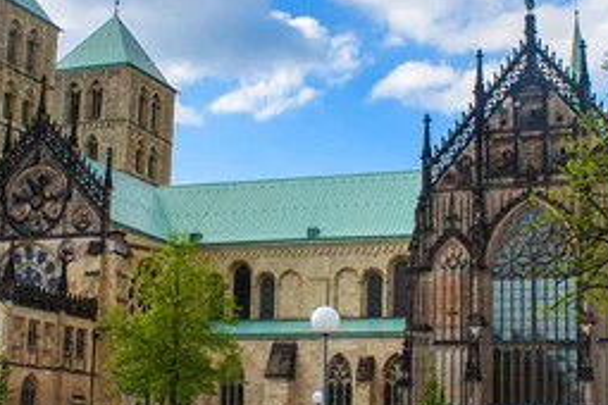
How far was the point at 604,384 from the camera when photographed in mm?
59694

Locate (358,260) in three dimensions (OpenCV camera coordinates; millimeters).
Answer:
(3716, 3959, 77816)

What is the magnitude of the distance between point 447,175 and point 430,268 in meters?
5.48

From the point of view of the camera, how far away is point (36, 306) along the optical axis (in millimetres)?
68318

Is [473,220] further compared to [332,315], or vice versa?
[473,220]

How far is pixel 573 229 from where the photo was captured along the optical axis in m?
30.2

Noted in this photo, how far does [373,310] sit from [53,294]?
20889mm

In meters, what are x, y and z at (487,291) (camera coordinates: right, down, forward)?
(10.14, 4.94, 63.17)

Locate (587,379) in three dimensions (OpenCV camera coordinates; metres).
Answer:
(14.77, 9.25, 59.13)

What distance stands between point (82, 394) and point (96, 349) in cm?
309

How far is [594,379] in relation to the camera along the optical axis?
5982cm

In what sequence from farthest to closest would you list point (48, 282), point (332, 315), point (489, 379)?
point (48, 282) > point (489, 379) > point (332, 315)

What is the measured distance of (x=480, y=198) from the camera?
6370cm

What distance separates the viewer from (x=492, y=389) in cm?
6233

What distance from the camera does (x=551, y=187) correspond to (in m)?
62.7

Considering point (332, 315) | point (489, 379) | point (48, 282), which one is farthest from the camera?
point (48, 282)

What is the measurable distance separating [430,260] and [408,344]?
4852 mm

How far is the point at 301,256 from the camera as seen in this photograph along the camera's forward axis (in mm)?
79838

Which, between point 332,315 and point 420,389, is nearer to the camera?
point 332,315

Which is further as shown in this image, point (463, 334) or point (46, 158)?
point (46, 158)

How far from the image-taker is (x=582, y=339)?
59.8 m

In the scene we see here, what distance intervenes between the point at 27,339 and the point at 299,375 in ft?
57.1

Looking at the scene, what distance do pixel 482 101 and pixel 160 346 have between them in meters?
26.0
